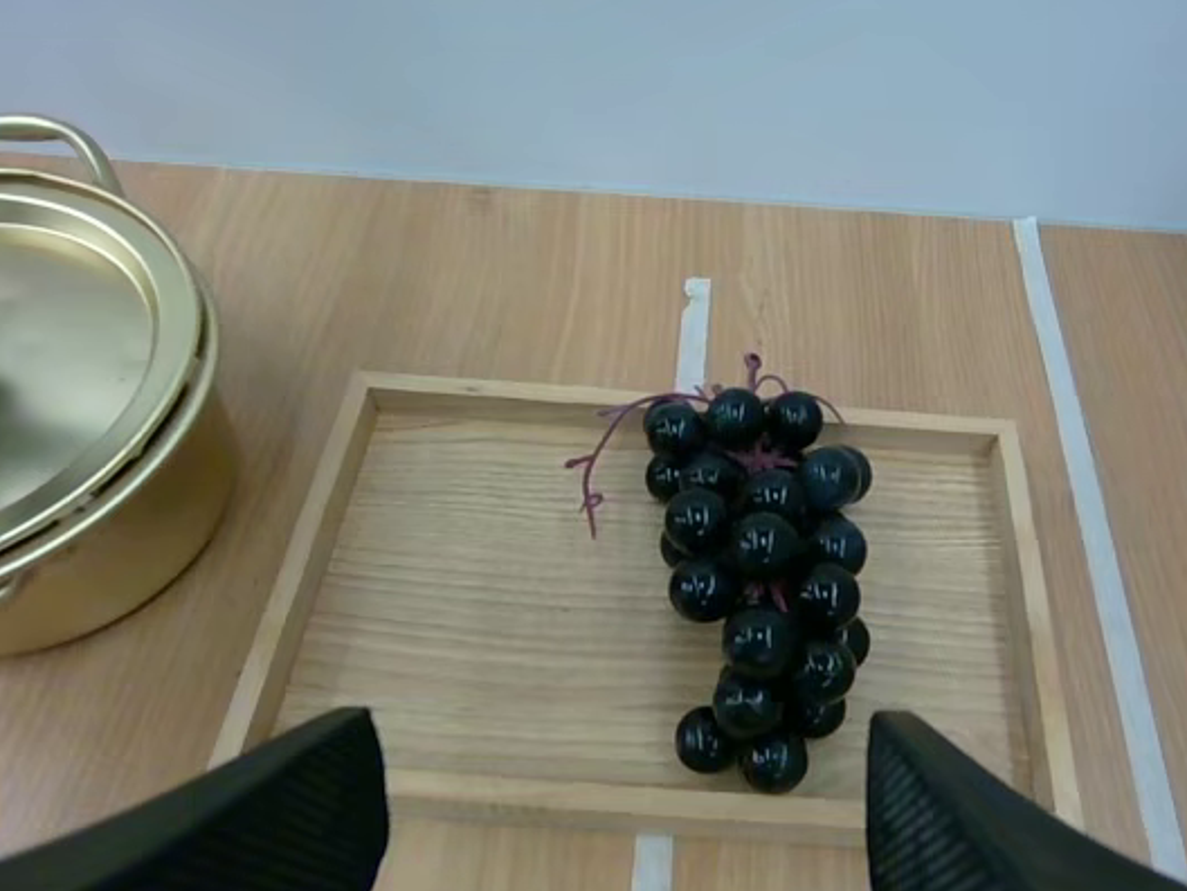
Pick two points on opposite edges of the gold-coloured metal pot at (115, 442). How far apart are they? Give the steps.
Actual span ≈ 15.8 cm
Edge pixels: (116, 183), (116, 617)
Apparent span = 617 - 183 = 434 px
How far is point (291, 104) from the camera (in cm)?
40.6
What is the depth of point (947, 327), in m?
0.400
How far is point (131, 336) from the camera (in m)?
0.283
